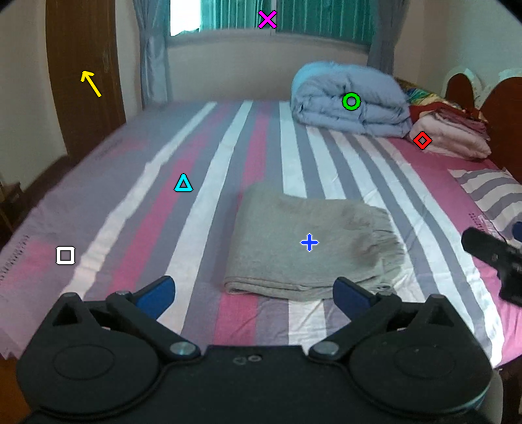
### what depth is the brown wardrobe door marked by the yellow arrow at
about 1.291 m

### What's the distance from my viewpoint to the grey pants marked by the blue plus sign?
about 0.401 m

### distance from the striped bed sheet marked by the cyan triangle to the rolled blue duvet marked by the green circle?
about 0.741 m

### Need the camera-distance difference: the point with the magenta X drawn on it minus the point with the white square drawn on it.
about 0.881 m

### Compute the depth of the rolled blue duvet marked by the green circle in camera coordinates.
about 0.842 m

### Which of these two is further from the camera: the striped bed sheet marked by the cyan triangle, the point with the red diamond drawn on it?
the point with the red diamond drawn on it

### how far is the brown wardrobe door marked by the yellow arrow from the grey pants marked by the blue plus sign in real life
about 2.119 m

